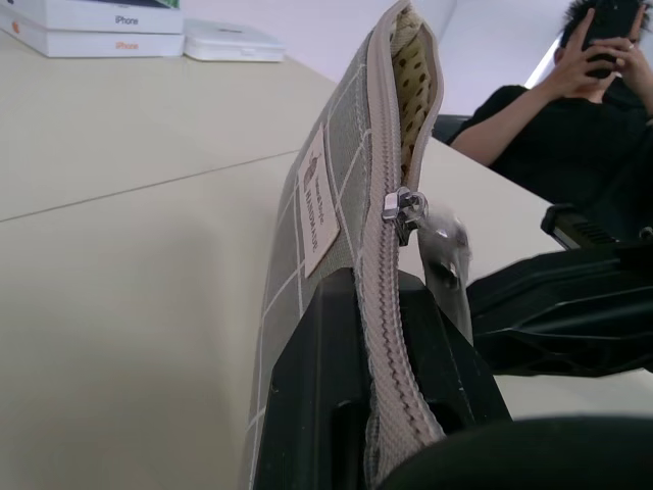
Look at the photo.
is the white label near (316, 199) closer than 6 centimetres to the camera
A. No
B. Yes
A
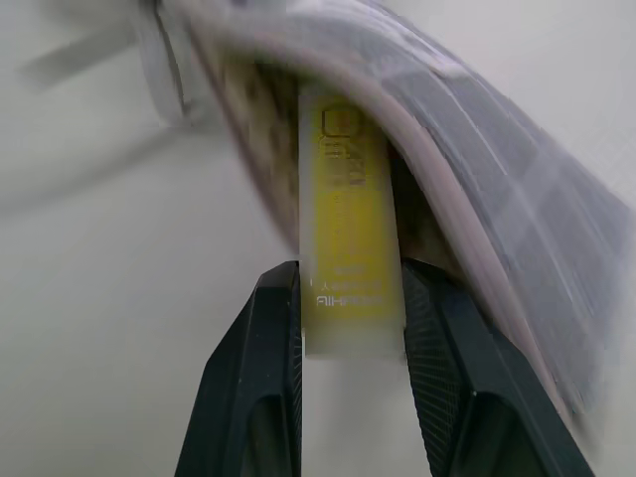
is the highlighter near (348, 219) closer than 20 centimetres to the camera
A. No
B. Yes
B
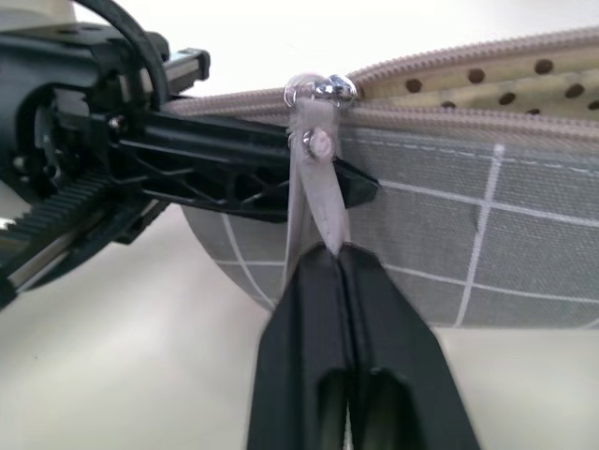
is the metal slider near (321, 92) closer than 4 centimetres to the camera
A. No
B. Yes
A
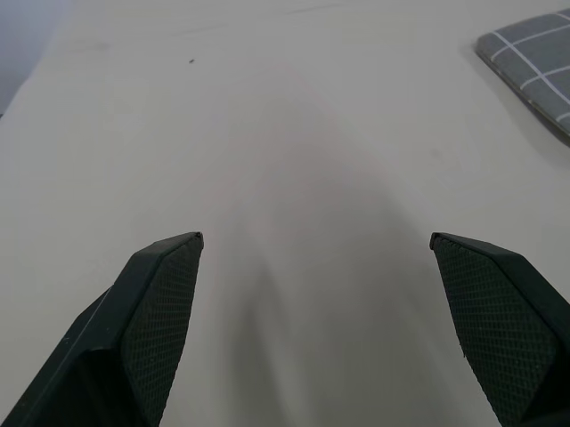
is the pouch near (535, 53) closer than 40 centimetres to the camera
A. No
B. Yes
B
